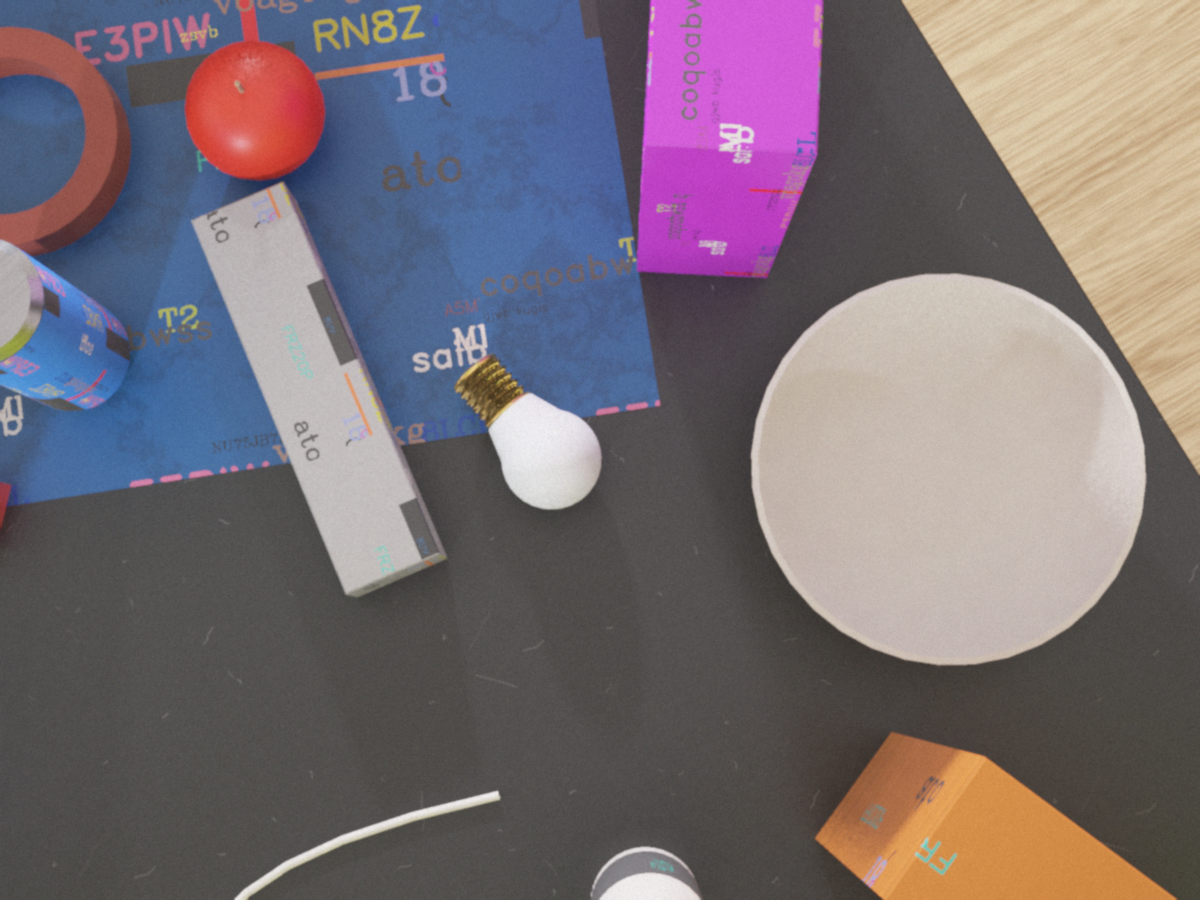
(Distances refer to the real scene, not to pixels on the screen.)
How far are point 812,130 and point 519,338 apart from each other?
238mm

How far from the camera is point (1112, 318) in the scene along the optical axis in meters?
1.766

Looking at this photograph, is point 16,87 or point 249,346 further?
point 16,87

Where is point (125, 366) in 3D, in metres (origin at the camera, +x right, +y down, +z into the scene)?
(-0.222, -0.039, 0.809)

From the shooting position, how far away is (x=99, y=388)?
31.20 inches

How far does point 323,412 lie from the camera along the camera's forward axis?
30.69 inches

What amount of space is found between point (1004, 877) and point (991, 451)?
26.4 cm

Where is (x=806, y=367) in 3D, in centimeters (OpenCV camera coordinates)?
(9.3, -3.7, 78.0)

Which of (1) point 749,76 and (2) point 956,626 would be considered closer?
(1) point 749,76

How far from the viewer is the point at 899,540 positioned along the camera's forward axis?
31.63 inches

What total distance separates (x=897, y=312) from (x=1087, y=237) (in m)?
1.068

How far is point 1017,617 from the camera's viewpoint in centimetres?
77.1

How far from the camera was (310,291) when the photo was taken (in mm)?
786

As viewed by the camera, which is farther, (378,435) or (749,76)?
(378,435)

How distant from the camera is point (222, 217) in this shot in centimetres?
79.1

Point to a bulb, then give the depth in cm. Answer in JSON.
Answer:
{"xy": [532, 437], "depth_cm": 77.1}

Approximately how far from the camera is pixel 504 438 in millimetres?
779

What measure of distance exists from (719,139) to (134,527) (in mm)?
355
